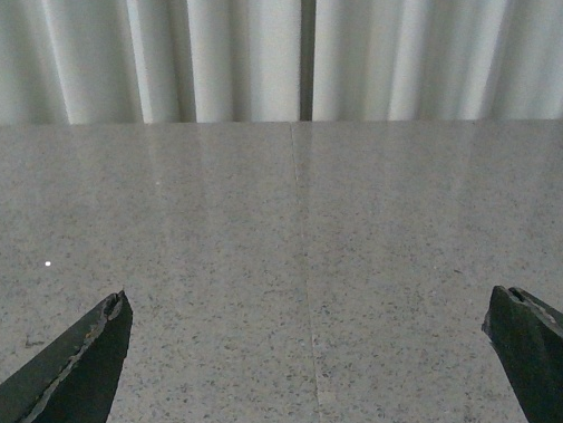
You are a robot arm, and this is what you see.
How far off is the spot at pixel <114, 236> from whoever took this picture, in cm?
Somewhere near 40.4 cm.
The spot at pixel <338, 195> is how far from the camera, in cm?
It's about 47.6 cm away.
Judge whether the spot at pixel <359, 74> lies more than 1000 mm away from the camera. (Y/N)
N
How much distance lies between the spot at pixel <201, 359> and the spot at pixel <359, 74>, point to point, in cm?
Just about 52.7 cm.
